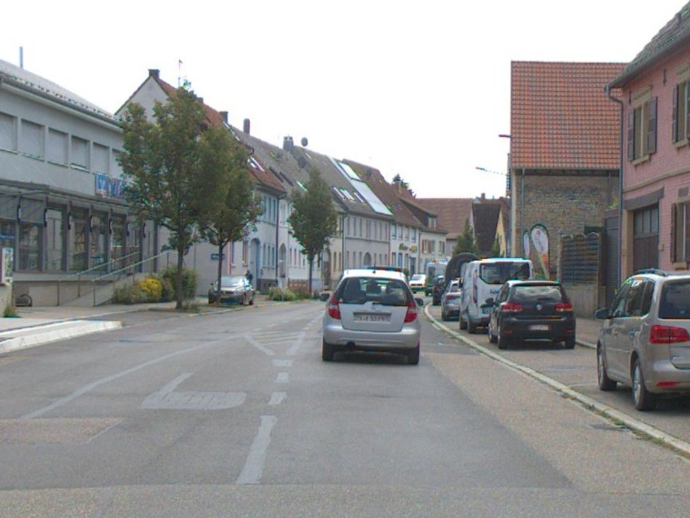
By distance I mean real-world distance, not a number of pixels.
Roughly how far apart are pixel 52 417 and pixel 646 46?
99.9ft

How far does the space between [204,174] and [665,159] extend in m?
23.7

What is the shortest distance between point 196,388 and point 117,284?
40624 millimetres

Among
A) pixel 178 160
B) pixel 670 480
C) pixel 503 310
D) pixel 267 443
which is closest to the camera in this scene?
pixel 670 480

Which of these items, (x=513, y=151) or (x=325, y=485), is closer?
(x=325, y=485)

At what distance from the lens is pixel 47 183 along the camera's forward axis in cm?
5476

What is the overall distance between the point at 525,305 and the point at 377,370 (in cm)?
870

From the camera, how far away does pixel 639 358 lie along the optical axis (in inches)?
627

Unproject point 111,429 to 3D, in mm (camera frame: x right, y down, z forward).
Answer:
(-2273, 1589, 13007)

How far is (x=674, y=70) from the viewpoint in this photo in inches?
1405

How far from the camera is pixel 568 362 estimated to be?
23.2 metres

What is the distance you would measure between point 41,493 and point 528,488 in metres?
3.39

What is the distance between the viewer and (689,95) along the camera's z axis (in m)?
34.0

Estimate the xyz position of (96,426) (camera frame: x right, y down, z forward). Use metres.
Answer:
(-2.50, 1.61, 13.41)

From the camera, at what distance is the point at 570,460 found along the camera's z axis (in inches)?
432

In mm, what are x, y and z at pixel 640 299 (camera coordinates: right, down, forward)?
(3713, 482, 16302)

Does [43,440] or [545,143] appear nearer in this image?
[43,440]

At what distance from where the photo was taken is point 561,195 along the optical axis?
70058 millimetres

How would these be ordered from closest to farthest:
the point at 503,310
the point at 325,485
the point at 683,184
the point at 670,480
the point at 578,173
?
the point at 325,485, the point at 670,480, the point at 503,310, the point at 683,184, the point at 578,173

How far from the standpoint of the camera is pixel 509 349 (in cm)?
2805

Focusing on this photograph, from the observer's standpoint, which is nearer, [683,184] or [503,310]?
[503,310]

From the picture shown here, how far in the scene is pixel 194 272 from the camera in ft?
219

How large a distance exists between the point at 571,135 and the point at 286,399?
188 feet
